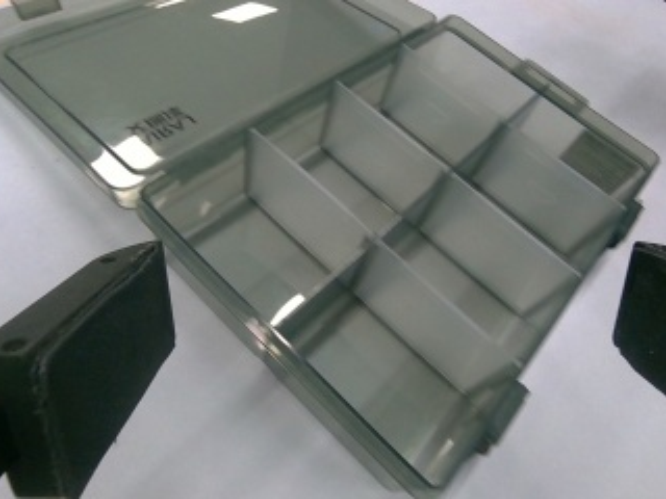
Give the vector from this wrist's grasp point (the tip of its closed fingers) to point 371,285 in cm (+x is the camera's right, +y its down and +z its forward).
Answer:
(0.2, 0.7, 6.3)

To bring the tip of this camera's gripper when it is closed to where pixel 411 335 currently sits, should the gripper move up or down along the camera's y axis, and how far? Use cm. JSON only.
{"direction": "down", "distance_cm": 2.7}

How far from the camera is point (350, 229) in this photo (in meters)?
0.165

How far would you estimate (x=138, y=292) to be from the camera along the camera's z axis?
3.07 inches

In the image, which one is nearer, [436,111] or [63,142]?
[63,142]

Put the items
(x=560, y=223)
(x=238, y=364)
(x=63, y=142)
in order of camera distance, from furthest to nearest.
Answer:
1. (x=560, y=223)
2. (x=63, y=142)
3. (x=238, y=364)

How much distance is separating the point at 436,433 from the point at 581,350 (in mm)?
84

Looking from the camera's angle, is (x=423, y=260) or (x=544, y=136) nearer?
(x=423, y=260)

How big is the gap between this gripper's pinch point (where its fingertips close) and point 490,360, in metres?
0.064

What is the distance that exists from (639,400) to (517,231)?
97mm

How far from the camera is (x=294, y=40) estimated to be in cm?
26.8

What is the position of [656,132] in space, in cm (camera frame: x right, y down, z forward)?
(22.1, -8.0, 30.0)

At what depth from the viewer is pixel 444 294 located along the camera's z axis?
199 millimetres

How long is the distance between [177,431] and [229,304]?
0.165 feet

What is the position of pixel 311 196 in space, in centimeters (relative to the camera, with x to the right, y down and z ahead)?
(-0.8, -2.0, 17.1)

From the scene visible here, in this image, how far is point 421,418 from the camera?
169mm

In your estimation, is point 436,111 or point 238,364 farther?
point 436,111

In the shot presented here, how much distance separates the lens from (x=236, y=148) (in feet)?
0.563

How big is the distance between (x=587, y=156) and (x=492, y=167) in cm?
5.6

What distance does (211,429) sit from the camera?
0.155 meters

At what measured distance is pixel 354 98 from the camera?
19.5 centimetres

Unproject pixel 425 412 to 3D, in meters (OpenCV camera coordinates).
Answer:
(0.035, 0.062, 0.170)

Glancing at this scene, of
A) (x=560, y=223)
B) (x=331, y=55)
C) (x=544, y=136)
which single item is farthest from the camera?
(x=331, y=55)

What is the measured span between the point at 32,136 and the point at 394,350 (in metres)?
0.181

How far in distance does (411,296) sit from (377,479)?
0.212 ft

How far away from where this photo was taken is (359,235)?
16.3cm

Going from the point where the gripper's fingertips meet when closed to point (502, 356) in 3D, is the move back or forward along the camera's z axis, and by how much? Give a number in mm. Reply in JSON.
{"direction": "forward", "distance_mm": 32}
